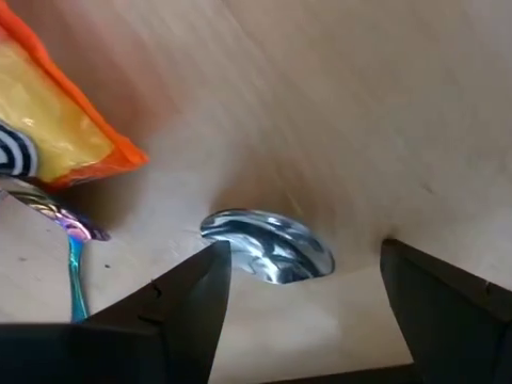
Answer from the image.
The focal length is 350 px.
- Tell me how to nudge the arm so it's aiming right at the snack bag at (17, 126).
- The move is 0.071 m to the left and 0.042 m up.
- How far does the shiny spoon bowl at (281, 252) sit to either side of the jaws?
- Roughly 0.007 m to the left.
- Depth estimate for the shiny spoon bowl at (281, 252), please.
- 0.112 m.
